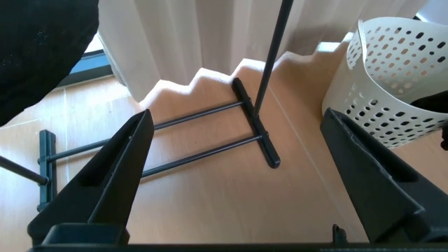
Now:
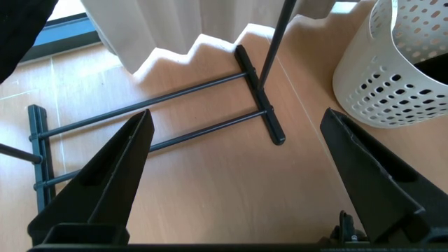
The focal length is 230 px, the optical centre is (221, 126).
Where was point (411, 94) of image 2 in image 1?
[389, 117]
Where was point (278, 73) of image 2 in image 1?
[271, 102]
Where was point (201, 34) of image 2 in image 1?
[201, 68]
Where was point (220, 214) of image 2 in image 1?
[218, 235]
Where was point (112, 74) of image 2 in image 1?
[119, 103]
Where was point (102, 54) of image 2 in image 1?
[112, 86]
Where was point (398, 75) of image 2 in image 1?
[375, 100]
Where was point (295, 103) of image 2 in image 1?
[288, 129]
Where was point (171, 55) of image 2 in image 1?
[174, 86]
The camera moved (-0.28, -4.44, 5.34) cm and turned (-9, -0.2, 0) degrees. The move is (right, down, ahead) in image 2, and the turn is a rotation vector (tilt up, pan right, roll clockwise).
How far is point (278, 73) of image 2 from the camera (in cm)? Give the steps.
Same point in image 1: (271, 102)
Lens distortion: small
With the camera's turn undone = (271, 102) rotated by (9, 0.2, 0) degrees = (273, 65)
Disparity in y = 65 - 73 = -8 px, too small to triangulate
Depth by eye ~ 87.4 cm
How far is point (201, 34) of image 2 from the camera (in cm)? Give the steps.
Same point in image 1: (201, 68)
Lens distortion: small
With the camera's turn undone = (201, 68) rotated by (9, 0.2, 0) degrees = (201, 28)
Disparity in y = 28 - 34 = -6 px, too small to triangulate
Depth by eye ~ 91.0 cm
